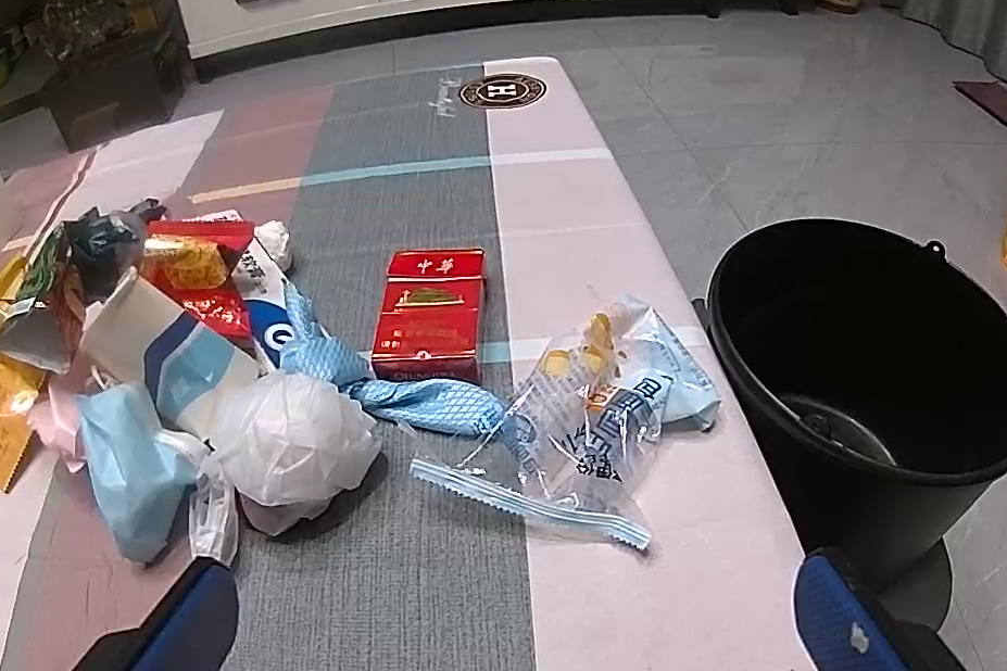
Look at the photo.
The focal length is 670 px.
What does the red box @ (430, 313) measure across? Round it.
approx. 0.06 meters
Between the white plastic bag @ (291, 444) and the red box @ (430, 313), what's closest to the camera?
the white plastic bag
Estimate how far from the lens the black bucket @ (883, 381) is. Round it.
approx. 0.48 meters
